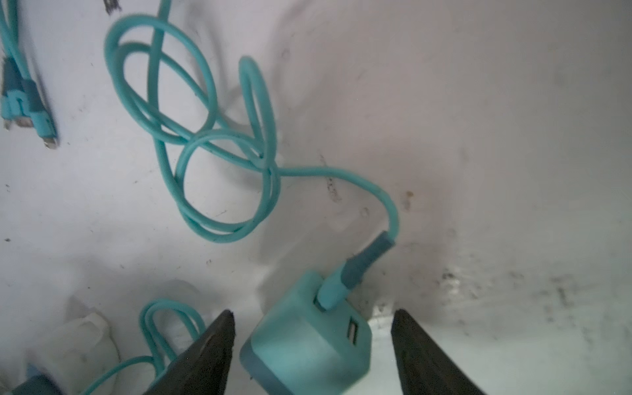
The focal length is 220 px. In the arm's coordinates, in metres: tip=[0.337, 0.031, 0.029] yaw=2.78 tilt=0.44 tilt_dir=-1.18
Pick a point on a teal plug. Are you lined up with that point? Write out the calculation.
Teal plug: pixel (306, 351)
Going straight down, the gripper lands at: (312, 320)
Offset right in the image ≈ 0.001 m
Offset up in the image ≈ -0.005 m
Image right, in the arm's axes = (cos(yaw), sin(yaw)) = (cos(2.78), sin(2.78)) = (-0.935, 0.354)
Image up, in the arm's axes = (-sin(yaw), cos(yaw)) = (-0.354, -0.935)
Move = offset right * image right + offset up * image up = 0.001 * (-0.935, 0.354) + (-0.005) * (-0.354, -0.935) = (0.001, 0.005) m
Target = tip + move = (0.337, 0.031) + (0.001, 0.005) = (0.338, 0.036) m
Distance to move = sqrt(0.001^2 + 0.005^2) = 0.005 m
Lined up (within 0.02 m)? 0.005 < 0.02, so yes
